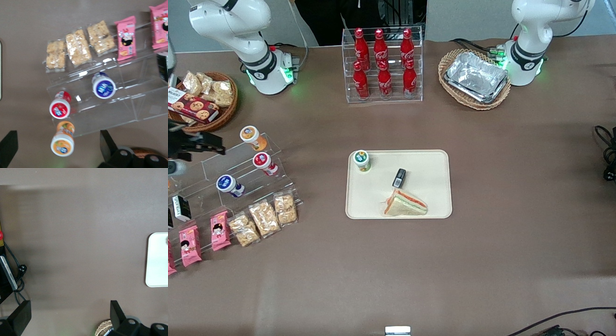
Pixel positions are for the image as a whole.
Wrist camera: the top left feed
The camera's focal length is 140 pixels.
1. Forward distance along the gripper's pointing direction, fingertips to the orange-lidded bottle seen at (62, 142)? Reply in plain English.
Depth-wise, along the approach, the orange-lidded bottle seen at (62, 142) lies in front of the fingers by 166 mm.
